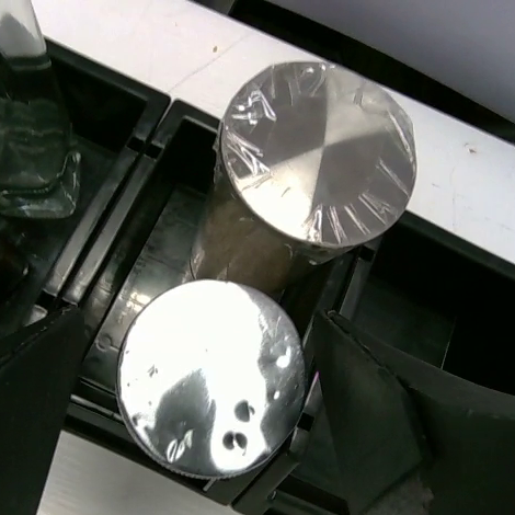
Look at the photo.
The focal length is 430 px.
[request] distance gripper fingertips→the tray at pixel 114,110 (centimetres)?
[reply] 15.0
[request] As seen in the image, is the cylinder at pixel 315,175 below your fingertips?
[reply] no
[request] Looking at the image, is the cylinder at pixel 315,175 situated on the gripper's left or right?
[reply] right
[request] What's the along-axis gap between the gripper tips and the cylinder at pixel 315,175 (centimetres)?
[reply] 2.9
